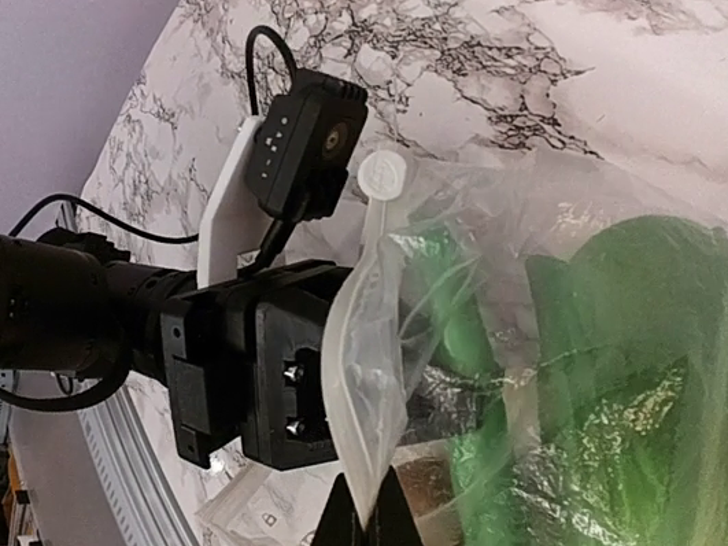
The point at (143, 135): more than 0.8 m from the lens or not? Answer yes or no.
Answer: no
Guess how far the point at (10, 265) is from the lens. Measure in meters.
Answer: 0.15
Find the difference in distance from the camera, the point at (32, 7) versus the point at (314, 524). Measure in meters.
Answer: 0.17
please estimate depth for the point at (132, 14)
Measure in meters.
Answer: 0.53
Figure out whether the point at (713, 195) or the point at (80, 179) is nearer the camera.
Answer: point at (713, 195)
I'm wondering how far the point at (314, 524) is from the point at (132, 14). Measure in meters.
Answer: 0.64
